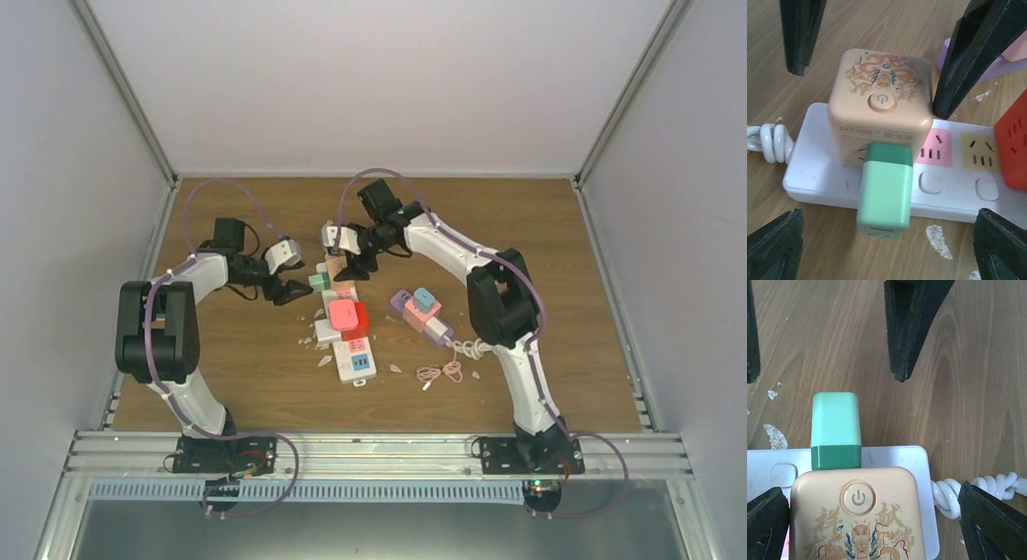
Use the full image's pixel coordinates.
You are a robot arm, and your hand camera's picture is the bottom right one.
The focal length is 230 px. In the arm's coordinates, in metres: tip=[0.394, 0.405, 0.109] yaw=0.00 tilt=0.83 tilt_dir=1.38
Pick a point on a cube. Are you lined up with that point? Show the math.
Cube: pixel (836, 425)
Where the gripper would land if lowered vertically: (874, 499)
Error right in the image ≈ -0.016 m
Error up in the image ≈ 0.037 m
Image right, in the arm's axes = (cos(yaw), sin(yaw)) = (cos(0.00), sin(0.00)) = (1.000, 0.000)
Image up, in the arm's axes = (-sin(yaw), cos(yaw)) = (0.000, 1.000)
Move = error right × image right + error up × image up = -0.016 × (1.000, 0.000) + 0.037 × (0.000, 1.000) = (-0.016, 0.037) m
Goal = tip + move = (0.394, 0.405) + (-0.016, 0.037) = (0.378, 0.442) m
Distance to move = √((-0.016)² + 0.037²) = 0.040 m
Lined up (within 0.02 m)? 0.040 ≥ 0.02, so no
